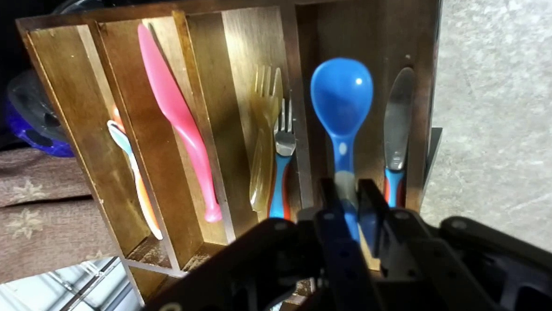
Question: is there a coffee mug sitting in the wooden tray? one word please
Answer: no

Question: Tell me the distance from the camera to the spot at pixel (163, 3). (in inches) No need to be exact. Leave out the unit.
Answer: 9

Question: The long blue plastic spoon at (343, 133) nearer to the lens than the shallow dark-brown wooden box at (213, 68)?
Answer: Yes.

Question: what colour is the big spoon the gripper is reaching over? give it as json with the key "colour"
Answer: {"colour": "blue"}

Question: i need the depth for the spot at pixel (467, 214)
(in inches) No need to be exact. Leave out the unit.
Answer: 38

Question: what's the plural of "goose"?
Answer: geese

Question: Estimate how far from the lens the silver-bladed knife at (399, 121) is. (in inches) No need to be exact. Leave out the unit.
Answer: 8

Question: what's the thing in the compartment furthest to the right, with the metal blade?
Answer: it's a table knife with a coloured handle.

